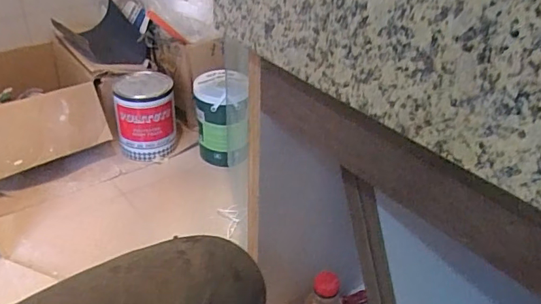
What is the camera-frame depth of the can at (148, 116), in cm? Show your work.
Edges: (144, 70), (144, 161)
Actual size across the line of sight ≈ 25.9 cm
Size in pixels = 161 − 70 = 91 px
Focal length ≈ 490 px
Distance from the camera = focal length × actual size ÷ size in pixels = 490 × 25.9 ÷ 91 = 139.5 cm
